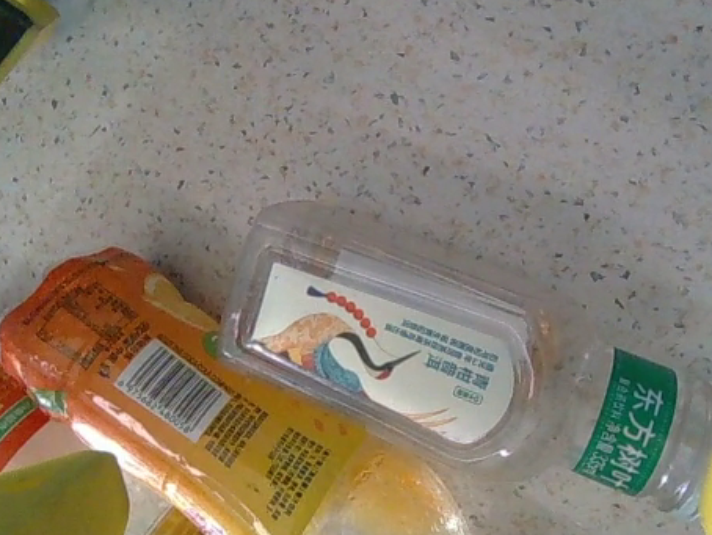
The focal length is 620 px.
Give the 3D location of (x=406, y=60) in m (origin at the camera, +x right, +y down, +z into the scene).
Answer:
(0.019, -0.077, 0.224)

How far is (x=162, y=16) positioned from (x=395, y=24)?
0.331ft

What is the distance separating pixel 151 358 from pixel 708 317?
18.5 centimetres

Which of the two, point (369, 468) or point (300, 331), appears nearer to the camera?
point (300, 331)

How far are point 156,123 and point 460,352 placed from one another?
0.552 feet

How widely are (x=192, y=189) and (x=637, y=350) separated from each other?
18.3 centimetres

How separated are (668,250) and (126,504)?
179 mm

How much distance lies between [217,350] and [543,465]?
4.07 inches

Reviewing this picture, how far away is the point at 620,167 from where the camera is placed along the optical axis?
203 mm

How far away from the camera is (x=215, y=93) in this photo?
0.25 meters

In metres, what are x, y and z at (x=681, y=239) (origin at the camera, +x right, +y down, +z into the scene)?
(0.109, -0.009, 0.198)

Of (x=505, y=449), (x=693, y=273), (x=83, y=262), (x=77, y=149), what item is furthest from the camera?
(x=77, y=149)

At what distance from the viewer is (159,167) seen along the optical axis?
262mm

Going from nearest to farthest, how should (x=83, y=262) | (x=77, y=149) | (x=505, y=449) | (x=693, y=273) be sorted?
(x=505, y=449) < (x=693, y=273) < (x=83, y=262) < (x=77, y=149)

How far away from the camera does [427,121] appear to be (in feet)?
0.73

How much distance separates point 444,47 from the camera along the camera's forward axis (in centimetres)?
21.9

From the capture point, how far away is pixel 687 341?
0.656 ft

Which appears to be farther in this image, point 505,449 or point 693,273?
point 693,273

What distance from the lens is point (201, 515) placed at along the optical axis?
0.20m

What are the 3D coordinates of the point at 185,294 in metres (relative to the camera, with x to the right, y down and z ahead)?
(-0.070, 0.011, 0.262)

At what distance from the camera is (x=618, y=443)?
164mm

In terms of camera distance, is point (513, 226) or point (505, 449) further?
point (513, 226)

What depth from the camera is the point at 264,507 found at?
7.41 inches
